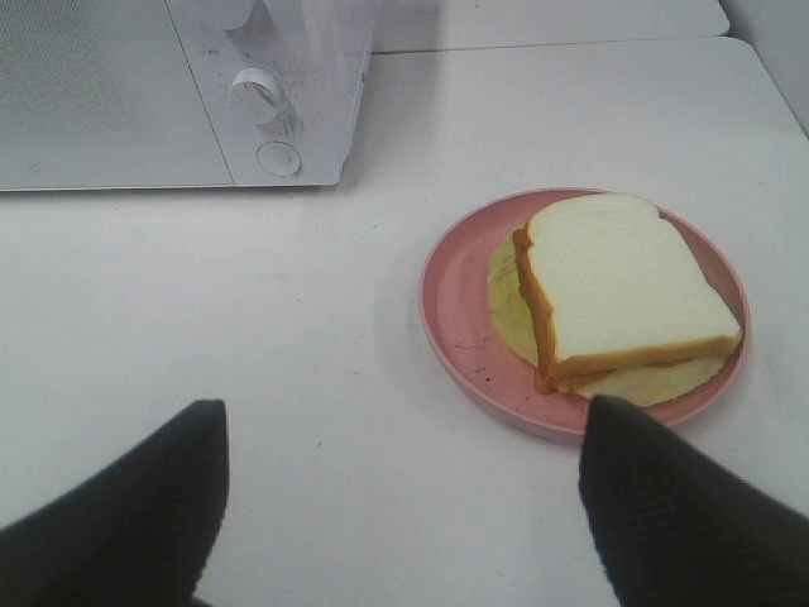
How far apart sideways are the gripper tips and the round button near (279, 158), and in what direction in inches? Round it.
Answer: 4 left
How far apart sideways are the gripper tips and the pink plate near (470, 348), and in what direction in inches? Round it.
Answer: 2 right
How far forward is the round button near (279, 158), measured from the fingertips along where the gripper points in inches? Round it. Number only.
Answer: 17
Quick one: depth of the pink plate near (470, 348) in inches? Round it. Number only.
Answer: 17
